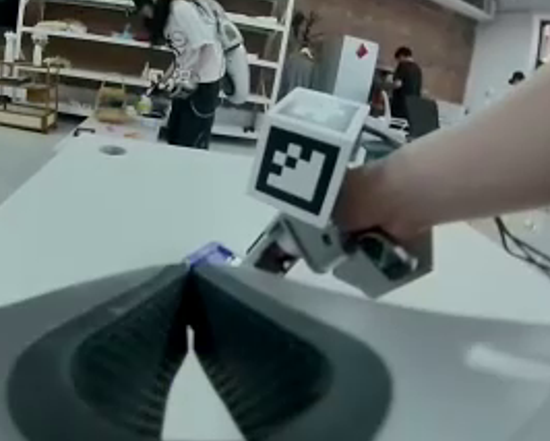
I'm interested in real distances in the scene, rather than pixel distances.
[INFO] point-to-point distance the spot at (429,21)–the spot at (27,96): 5.76 m
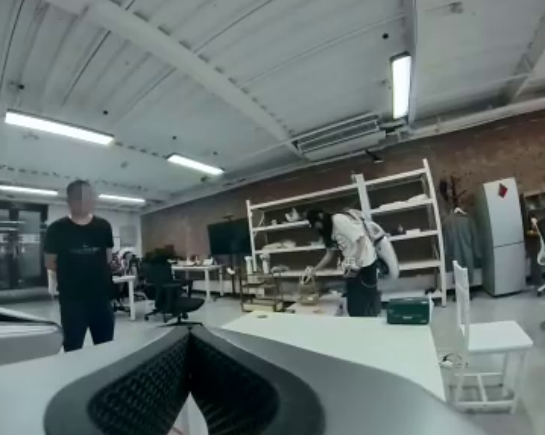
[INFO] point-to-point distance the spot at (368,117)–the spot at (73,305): 4.08 m
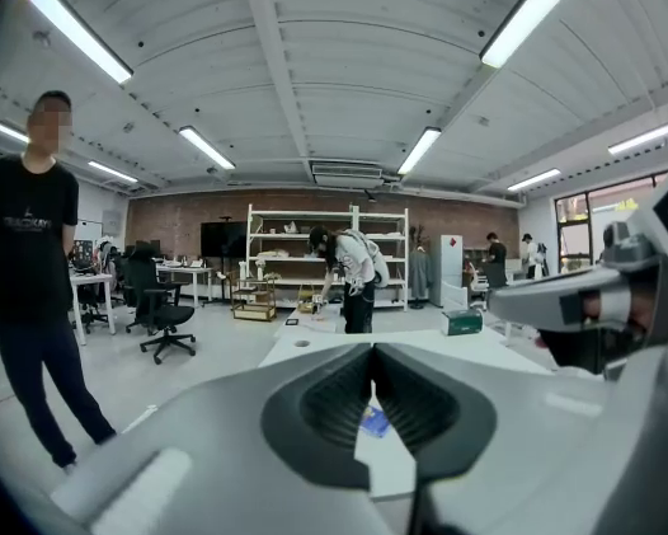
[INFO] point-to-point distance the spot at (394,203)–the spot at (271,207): 2.67 m
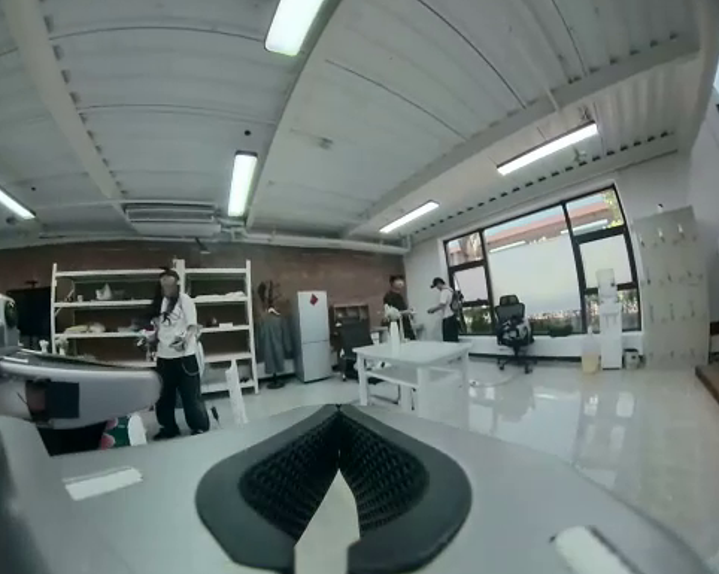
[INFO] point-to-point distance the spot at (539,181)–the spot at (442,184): 1.77 m
